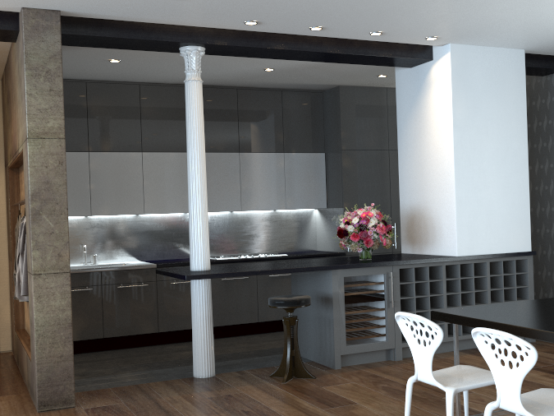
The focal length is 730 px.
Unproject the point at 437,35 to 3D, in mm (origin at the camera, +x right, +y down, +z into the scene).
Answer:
(1476, -1585, 6689)

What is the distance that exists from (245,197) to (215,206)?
0.41m

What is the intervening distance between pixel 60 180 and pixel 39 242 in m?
0.48

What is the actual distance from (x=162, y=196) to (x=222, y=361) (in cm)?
236

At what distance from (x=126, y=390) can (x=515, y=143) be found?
443 centimetres

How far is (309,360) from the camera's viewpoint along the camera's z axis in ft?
22.8

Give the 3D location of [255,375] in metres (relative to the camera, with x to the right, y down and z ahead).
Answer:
(-0.19, 1.47, 6.39)

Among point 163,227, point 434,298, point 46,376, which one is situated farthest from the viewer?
point 163,227

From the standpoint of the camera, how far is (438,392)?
18.0 feet

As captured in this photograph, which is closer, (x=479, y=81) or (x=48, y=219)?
(x=48, y=219)

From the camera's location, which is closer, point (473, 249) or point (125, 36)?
point (125, 36)

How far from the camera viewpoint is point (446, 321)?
4608mm

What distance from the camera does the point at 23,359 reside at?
659 centimetres

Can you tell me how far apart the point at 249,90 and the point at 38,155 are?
399 centimetres

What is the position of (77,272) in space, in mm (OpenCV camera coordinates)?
(-2106, 683, 7769)

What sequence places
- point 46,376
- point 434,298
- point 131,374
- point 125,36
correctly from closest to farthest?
point 46,376 → point 125,36 → point 131,374 → point 434,298

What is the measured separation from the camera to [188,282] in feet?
27.0

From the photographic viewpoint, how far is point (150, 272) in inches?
319

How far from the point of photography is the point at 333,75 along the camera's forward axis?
8.45 m

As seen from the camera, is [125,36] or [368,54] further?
[368,54]

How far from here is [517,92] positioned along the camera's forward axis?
7.32m

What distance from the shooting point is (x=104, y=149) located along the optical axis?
834 centimetres

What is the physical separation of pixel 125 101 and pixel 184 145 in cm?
84
